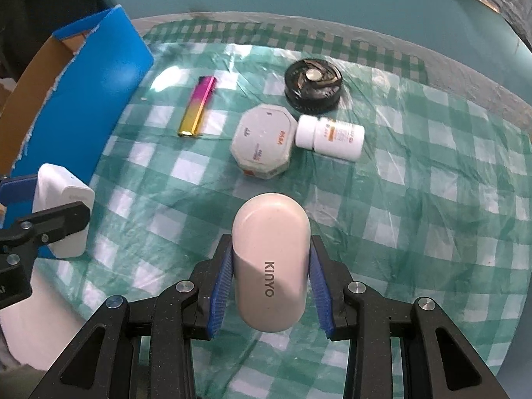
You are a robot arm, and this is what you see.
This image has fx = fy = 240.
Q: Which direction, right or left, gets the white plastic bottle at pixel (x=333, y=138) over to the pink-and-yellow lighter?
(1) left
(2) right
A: 1
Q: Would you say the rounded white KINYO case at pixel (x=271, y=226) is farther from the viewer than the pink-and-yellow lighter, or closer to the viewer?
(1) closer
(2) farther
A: 1
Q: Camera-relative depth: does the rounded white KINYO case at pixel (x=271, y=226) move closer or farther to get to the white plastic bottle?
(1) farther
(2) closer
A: 1
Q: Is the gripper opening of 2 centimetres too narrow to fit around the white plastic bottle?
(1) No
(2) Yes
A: 2
